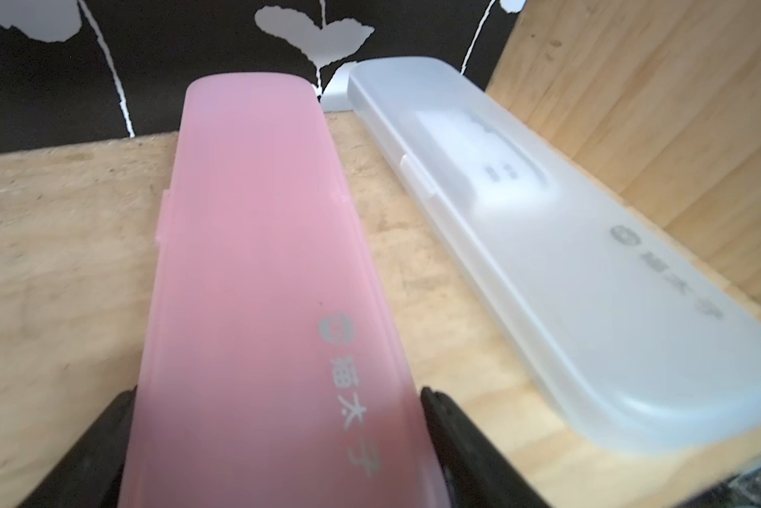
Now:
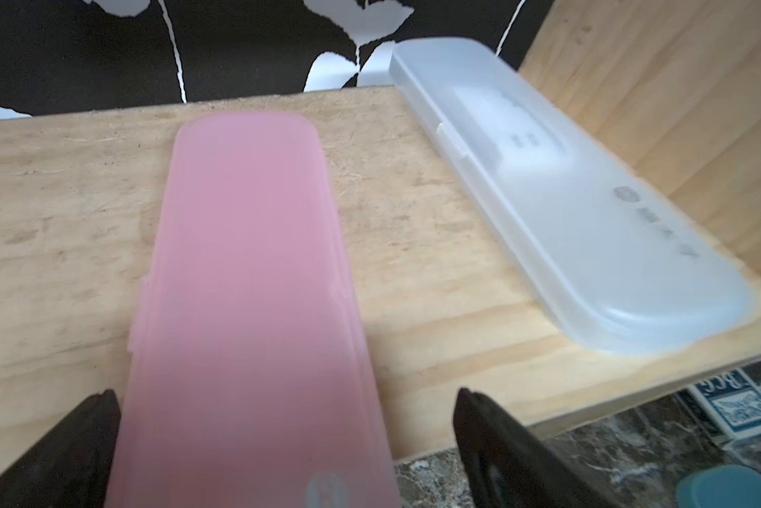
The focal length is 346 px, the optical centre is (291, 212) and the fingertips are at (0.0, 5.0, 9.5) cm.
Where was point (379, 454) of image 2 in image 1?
out of view
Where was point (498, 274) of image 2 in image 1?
[483, 346]
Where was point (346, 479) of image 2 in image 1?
out of view
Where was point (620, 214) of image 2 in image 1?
[621, 262]
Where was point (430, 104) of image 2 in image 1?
[392, 132]
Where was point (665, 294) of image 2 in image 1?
[694, 373]
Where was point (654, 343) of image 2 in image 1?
[684, 438]
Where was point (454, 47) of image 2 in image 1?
[416, 66]
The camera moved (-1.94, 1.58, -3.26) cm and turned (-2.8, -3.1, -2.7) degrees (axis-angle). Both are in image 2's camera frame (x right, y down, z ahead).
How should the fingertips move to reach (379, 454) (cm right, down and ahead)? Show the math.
Same point in image 1: out of view, so can't triangulate
Estimated depth ≈ 9.2 cm
Right of the camera ≈ 2.4 cm
Down from the camera ≈ 6.0 cm
From the fingertips = (right, down, depth) − fingertips = (2.4, 6.0, 9.2) − (0.0, 5.0, 9.5) = (2.4, 1.0, -0.3) cm
Would closing now pinch that exact spot? maybe
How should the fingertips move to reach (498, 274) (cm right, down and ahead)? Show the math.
Same point in image 1: (483, 346)
Lens distortion: small
Without the rotation = (483, 346) rotated by (2.8, 3.1, 2.7) degrees = (498, 340)
Shift in y = 340 − 274 = 66 px
Pixels from centre = 340 − 212 = 128 px
Depth = (focal length × move down − pixels from centre × move ahead) ÷ shift = (346 × 1.58 − 128 × (-3.26)) ÷ 66 = (546.68 − (-417.28)) ÷ 66 = 963.96 ÷ 66 = 14.6 cm
Right of the camera ≈ 8.8 cm
Down from the camera ≈ 2.4 cm
From the fingertips = (right, down, depth) − fingertips = (8.8, 2.4, 14.6) − (0.0, 5.0, 9.5) = (8.8, -2.6, 5.1) cm
Would closing now pinch that exact spot? no
